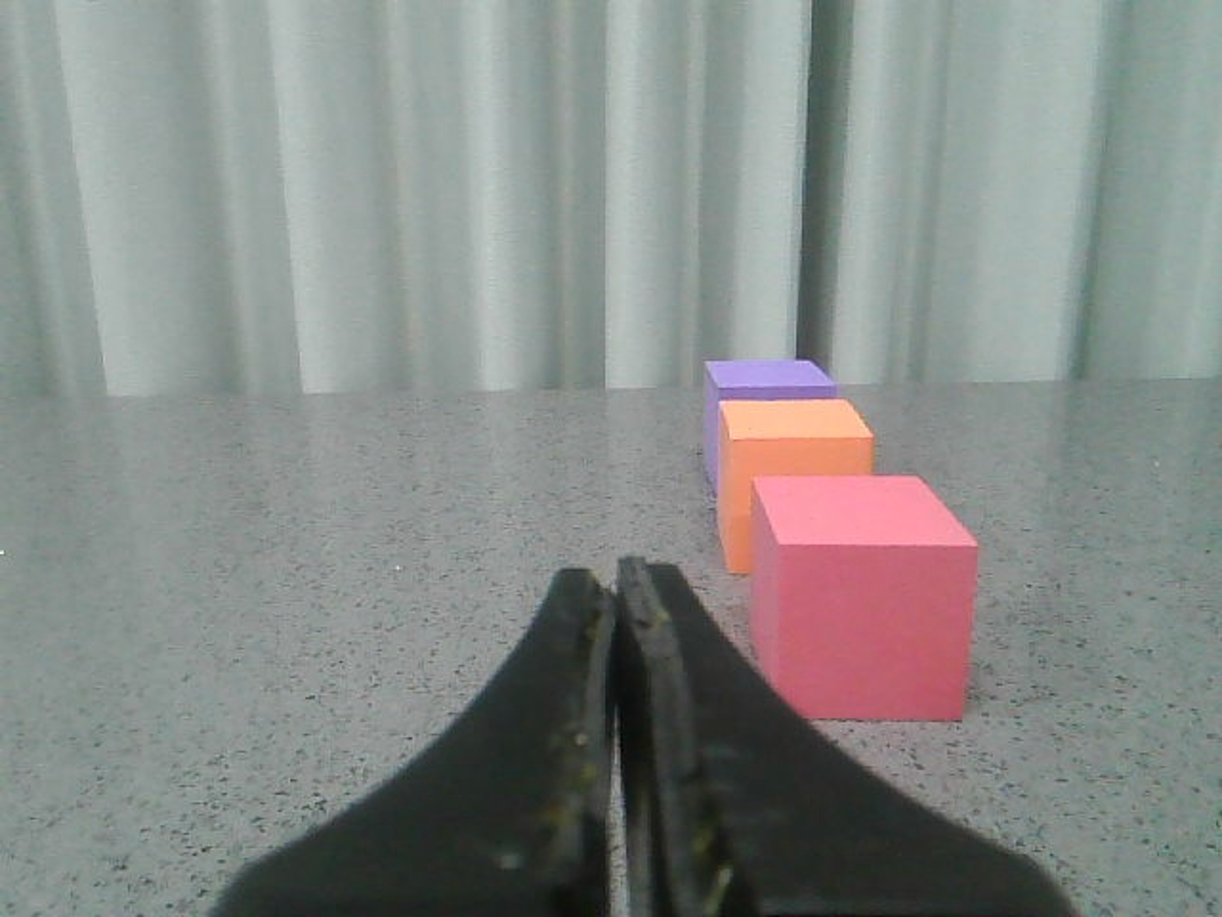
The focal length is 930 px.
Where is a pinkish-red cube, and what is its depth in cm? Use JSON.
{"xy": [863, 583], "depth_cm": 28.4}
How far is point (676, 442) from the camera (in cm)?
57.8
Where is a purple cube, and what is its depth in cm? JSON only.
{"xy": [732, 381], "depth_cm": 48.5}
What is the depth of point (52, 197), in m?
0.666
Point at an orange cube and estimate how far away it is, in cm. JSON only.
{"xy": [770, 438], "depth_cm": 38.2}
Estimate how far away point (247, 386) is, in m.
0.722
